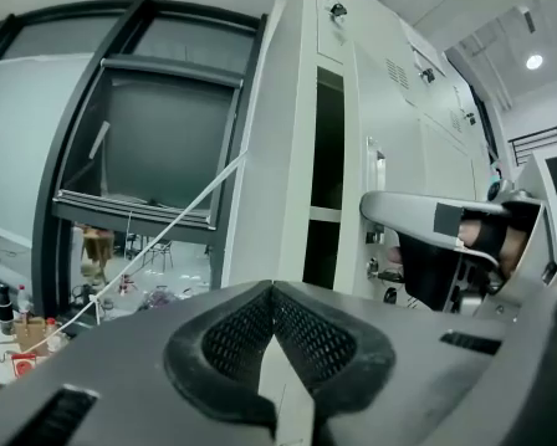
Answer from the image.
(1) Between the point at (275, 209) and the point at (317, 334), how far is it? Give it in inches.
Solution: 6.9 in.
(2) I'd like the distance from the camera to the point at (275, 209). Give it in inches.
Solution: 9.4 in.
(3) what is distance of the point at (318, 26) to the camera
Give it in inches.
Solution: 8.7 in.
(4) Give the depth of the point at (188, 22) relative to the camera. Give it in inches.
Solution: 32.2 in.
